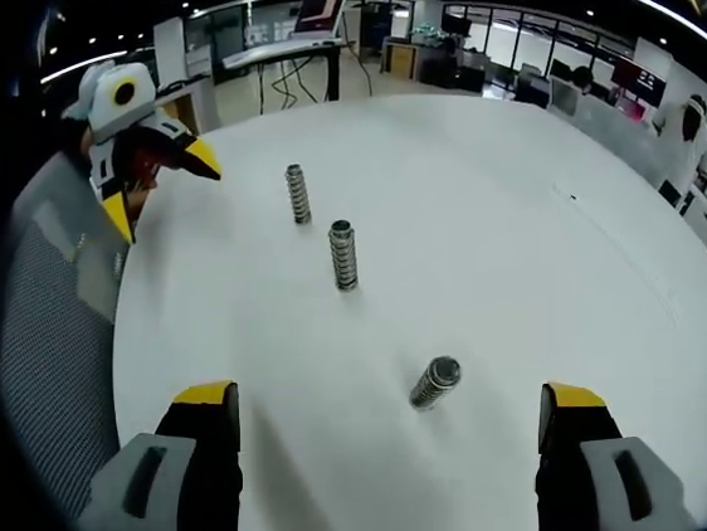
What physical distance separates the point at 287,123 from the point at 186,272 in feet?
1.163

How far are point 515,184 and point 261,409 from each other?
0.376m

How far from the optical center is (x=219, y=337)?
17.5 centimetres

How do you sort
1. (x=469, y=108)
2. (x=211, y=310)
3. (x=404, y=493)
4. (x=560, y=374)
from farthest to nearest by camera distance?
(x=469, y=108), (x=211, y=310), (x=560, y=374), (x=404, y=493)

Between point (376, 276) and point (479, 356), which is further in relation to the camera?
point (376, 276)

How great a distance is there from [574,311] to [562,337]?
0.035 meters

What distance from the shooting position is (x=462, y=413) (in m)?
0.135

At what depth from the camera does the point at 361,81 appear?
349.2 cm

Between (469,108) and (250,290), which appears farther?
(469,108)

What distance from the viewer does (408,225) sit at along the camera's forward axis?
0.244 meters

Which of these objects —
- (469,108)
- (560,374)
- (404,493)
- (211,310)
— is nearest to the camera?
(404,493)

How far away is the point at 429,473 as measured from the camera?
113 millimetres

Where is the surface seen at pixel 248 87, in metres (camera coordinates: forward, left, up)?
(3.494, 1.827, 2.953)

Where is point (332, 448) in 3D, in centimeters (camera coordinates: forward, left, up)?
(12.7, 1.4, -10.4)

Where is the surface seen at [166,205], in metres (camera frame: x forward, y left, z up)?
(0.296, 0.259, 0.083)

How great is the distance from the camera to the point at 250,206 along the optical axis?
0.900 ft

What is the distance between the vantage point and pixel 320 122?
0.437 m

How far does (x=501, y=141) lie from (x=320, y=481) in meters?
0.541

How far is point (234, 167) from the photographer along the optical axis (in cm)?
34.0

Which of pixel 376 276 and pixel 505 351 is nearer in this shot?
pixel 505 351

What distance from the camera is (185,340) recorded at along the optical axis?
6.81 inches

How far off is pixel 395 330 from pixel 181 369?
16.2cm
